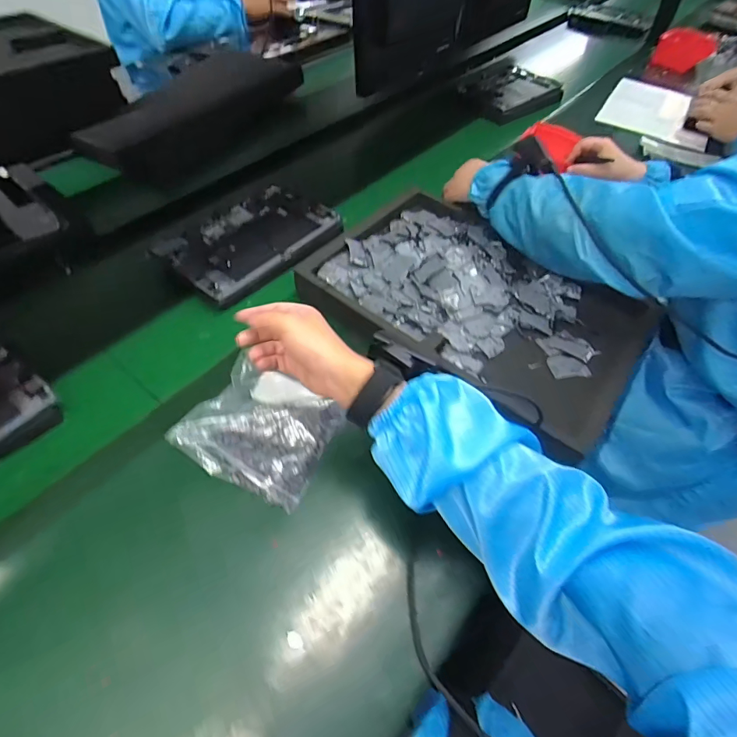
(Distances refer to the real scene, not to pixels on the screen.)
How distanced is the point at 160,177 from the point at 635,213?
79.5 centimetres

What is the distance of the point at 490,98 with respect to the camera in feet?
3.472

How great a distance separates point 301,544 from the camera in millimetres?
434

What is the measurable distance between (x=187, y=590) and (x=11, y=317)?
1.635ft

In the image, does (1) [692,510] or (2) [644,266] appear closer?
(2) [644,266]

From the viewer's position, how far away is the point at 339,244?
0.640m

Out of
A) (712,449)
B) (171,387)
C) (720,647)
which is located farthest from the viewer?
(712,449)

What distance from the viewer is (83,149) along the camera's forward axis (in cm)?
85.2

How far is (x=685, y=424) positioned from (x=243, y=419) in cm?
61.5

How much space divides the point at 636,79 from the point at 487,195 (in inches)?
40.10

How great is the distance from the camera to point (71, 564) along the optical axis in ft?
1.348

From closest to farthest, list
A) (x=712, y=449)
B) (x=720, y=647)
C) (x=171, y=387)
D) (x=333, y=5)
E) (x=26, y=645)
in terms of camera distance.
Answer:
(x=720, y=647) → (x=26, y=645) → (x=171, y=387) → (x=712, y=449) → (x=333, y=5)

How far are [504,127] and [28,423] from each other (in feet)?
3.613

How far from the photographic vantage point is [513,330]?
0.583 m

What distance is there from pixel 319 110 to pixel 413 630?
1160mm

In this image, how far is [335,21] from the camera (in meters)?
1.319

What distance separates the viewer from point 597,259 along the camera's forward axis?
0.501m

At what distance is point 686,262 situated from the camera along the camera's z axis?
17.20 inches

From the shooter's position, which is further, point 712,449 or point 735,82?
point 735,82

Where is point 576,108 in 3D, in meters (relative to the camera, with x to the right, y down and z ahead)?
(0.521, -0.650, 1.071)

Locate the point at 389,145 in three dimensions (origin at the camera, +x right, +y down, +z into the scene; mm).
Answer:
(51, -546, 1056)

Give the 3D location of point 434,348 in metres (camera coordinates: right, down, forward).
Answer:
(0.081, -0.025, 0.532)
